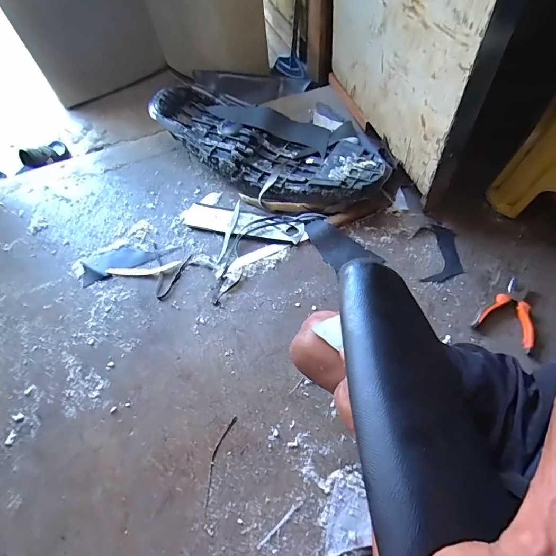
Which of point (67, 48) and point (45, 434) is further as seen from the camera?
point (67, 48)

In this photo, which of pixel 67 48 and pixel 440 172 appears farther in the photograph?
pixel 67 48

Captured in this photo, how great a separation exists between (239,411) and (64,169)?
34.01 inches

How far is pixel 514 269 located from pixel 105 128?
138.5cm

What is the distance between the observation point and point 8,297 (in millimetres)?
824

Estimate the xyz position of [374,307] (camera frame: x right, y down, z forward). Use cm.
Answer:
(9.9, 3.0, 36.0)

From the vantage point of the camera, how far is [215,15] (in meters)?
1.14

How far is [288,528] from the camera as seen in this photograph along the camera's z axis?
0.58 m

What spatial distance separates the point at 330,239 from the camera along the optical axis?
818mm

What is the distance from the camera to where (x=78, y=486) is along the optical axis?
2.050 feet

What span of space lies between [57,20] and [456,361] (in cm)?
154.5

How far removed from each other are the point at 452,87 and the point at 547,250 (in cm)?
44.2

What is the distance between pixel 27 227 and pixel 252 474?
2.703 feet

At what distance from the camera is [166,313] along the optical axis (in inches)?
30.59

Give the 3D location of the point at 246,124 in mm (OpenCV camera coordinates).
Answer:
(-84, -411, 936)

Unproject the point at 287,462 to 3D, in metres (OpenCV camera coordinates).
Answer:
(0.016, 0.327, 0.623)

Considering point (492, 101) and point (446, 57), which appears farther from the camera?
point (492, 101)

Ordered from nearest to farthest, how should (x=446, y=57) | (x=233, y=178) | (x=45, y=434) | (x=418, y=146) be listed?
1. (x=446, y=57)
2. (x=45, y=434)
3. (x=418, y=146)
4. (x=233, y=178)

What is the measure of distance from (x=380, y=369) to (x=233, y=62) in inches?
52.07

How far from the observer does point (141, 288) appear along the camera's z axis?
31.90 inches

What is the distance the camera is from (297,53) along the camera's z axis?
118.4cm

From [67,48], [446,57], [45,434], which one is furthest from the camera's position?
[67,48]

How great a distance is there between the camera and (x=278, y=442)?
2.092 ft
